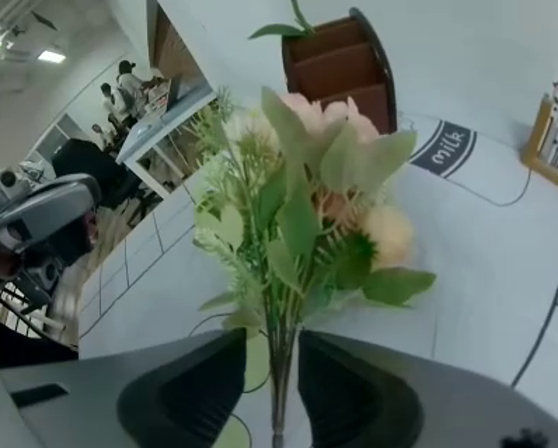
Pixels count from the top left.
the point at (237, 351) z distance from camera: 7.5cm
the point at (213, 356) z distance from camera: 6.0cm
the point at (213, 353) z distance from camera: 6.1cm
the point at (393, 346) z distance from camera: 10.6cm
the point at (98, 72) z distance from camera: 287.4cm
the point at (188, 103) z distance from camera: 104.8cm
